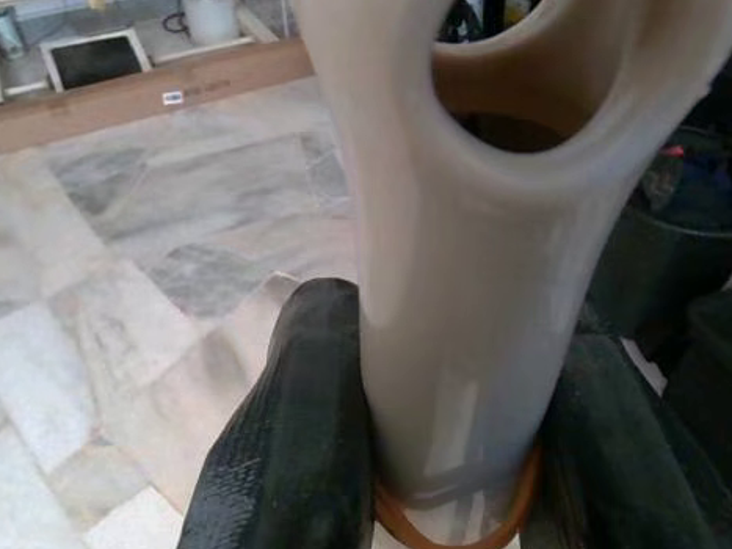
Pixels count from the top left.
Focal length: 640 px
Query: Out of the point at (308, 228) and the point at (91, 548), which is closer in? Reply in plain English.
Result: The point at (91, 548) is closer.
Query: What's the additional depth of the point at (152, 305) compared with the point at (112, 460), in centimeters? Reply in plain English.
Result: It's 21.4 centimeters farther away.
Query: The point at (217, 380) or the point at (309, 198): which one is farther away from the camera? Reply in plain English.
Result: Probably the point at (309, 198).
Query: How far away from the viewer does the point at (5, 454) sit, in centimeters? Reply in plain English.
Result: Somewhere near 95.5 centimeters.
